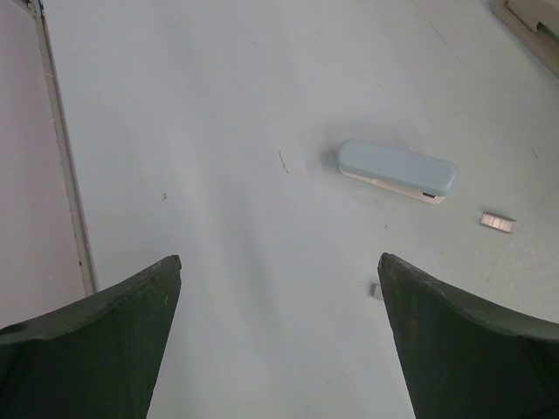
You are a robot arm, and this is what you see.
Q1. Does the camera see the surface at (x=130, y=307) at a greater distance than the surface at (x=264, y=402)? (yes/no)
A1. no

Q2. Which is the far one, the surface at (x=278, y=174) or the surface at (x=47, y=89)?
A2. the surface at (x=47, y=89)

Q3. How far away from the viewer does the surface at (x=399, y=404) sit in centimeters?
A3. about 31.9cm

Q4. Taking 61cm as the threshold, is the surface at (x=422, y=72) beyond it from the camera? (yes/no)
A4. no

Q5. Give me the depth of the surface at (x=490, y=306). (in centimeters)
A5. about 8.9cm

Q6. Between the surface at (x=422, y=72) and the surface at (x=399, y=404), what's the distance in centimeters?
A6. about 32.9cm

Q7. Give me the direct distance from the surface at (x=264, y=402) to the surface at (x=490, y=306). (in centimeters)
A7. about 31.1cm

